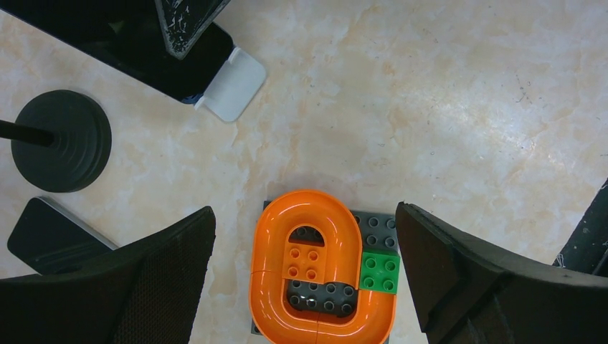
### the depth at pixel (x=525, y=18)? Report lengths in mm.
~275 mm

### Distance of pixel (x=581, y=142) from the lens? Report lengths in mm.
~264 mm

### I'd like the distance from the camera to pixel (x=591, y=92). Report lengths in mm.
~264 mm

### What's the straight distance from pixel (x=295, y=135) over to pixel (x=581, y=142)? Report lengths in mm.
~251 mm

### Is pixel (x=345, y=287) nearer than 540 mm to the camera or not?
yes

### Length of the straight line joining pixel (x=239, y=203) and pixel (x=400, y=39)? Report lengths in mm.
~221 mm

